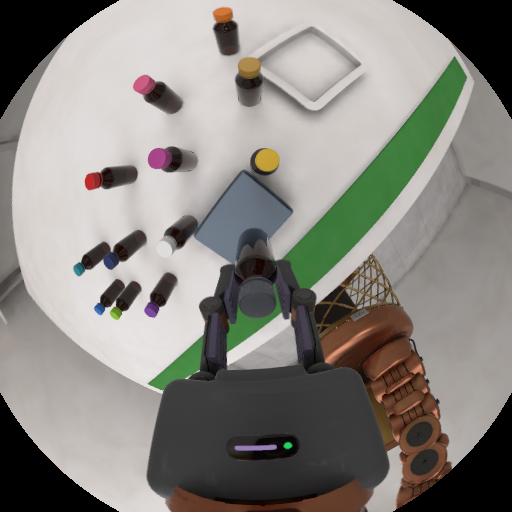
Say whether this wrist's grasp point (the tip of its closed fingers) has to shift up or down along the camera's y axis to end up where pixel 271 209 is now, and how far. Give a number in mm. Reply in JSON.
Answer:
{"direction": "up", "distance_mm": 82}

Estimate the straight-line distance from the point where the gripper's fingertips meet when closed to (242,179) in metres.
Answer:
0.134

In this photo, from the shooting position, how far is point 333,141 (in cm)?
20.7

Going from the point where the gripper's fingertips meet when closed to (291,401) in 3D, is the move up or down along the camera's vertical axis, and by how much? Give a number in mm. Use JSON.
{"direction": "down", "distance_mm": 20}

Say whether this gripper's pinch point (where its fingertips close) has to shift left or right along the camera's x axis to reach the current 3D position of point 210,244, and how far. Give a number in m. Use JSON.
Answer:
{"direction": "left", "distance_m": 0.064}

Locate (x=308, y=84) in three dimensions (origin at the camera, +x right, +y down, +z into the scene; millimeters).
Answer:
(77, -253, 160)

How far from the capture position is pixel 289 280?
0.114m

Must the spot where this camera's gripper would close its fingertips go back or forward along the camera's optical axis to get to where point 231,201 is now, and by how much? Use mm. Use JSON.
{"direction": "forward", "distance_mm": 78}

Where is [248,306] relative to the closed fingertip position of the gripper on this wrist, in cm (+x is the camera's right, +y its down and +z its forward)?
(-0.5, 0.7, -3.8)

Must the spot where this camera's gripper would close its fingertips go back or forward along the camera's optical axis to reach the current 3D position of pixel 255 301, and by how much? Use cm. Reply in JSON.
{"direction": "back", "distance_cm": 3.9}

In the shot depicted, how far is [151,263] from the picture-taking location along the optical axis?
0.959 feet

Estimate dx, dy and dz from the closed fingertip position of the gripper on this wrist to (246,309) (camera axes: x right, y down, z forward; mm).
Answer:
(-6, 9, -37)

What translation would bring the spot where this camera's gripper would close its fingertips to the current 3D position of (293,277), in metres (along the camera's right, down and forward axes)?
(0.025, -0.007, -0.016)

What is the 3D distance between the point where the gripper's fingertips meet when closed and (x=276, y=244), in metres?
0.158

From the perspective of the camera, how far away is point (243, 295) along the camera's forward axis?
9.5 centimetres

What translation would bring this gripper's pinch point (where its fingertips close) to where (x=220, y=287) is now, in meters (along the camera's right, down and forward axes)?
(-0.025, -0.001, -0.020)

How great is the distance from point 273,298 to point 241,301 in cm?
1.8

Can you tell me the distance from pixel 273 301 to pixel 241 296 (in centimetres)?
1.8

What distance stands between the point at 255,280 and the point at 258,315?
21 millimetres

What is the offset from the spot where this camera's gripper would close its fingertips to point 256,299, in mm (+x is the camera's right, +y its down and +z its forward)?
(0, 2, -40)
